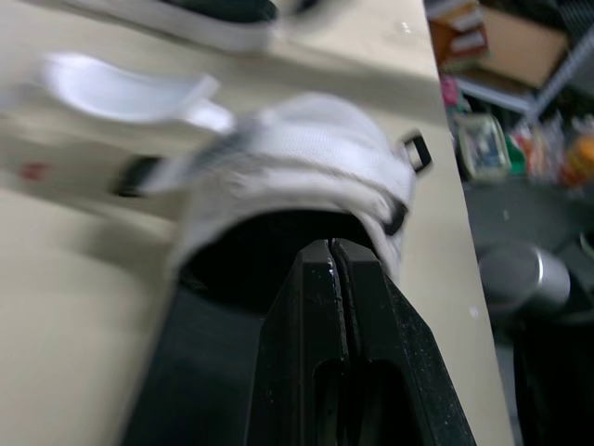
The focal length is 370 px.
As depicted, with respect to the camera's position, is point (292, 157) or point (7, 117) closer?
point (292, 157)

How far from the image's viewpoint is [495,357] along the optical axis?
0.182 m

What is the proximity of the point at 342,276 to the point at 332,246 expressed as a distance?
0.071 feet

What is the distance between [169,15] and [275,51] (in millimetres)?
88

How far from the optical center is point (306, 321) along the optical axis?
6.2 cm

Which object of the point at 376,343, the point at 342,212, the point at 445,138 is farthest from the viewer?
the point at 445,138

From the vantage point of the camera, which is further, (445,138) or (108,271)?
(445,138)

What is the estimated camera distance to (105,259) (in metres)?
0.167

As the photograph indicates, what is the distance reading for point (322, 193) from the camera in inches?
4.25

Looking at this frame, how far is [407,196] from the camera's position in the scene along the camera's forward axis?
124 mm

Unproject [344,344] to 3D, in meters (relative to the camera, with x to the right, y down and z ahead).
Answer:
(0.007, 0.020, 0.060)

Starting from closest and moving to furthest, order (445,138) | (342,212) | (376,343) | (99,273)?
(376,343)
(342,212)
(99,273)
(445,138)

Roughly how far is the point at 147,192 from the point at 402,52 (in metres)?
0.328

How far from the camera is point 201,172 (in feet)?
0.407

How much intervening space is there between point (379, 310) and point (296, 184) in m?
0.053

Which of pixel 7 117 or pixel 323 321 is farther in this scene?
pixel 7 117

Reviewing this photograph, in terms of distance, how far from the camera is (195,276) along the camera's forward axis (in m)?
0.127

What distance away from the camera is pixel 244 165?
115 millimetres

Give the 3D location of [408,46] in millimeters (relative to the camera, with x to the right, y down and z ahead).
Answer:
(116, -187, 385)

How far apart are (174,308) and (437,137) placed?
24.3cm

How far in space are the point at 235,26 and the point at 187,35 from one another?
0.039 metres

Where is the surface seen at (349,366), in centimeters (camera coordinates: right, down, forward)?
(0.8, 2.3, 5.9)

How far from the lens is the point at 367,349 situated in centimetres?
5.9
